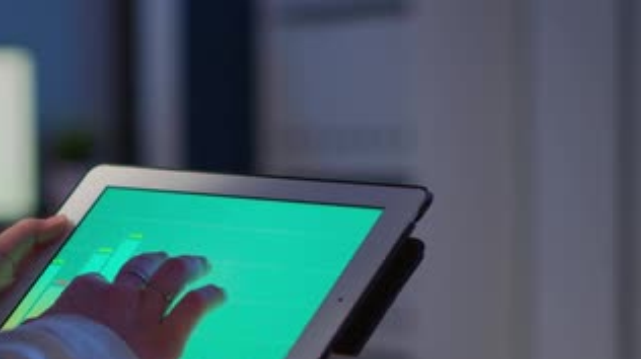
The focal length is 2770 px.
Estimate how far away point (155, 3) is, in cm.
516.2
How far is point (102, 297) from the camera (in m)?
1.768
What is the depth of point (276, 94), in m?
5.214
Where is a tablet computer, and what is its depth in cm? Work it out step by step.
Position in the image: (254, 264)
Opposite edges: (23, 272), (380, 272)
Size in pixels = 380 - 23 = 357 px
True size: about 24.1 cm
Depth = focal length * true size / size in pixels = 2770 * 24.1 / 357 = 187.0 cm
